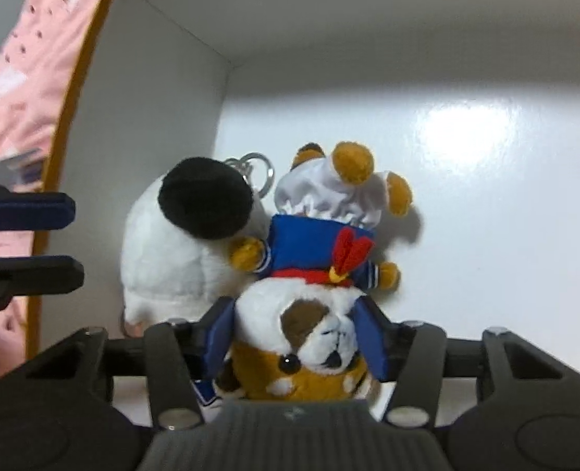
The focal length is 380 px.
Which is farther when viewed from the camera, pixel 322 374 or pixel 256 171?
pixel 256 171

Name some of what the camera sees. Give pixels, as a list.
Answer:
- metal keyring (269,173)

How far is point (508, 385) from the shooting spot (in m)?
0.06

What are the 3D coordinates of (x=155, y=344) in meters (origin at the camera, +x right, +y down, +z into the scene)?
(-0.032, 0.026, 0.086)

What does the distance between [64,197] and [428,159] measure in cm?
16.8

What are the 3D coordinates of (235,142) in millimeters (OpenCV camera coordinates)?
(-34, -58, 240)

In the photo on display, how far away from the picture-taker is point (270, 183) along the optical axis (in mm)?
221

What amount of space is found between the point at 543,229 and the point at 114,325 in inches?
8.31

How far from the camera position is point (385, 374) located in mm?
97

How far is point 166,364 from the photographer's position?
0.254 feet

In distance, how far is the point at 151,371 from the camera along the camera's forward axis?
7.4 cm

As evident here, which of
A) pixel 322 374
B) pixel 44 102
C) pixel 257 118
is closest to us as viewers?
pixel 322 374

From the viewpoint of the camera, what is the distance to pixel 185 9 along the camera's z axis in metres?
0.19

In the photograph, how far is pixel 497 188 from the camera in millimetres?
167

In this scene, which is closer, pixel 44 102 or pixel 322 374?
pixel 322 374

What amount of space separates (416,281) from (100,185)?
0.16 metres

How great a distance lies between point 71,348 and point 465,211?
0.550 ft

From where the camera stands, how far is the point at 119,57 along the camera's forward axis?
168 mm
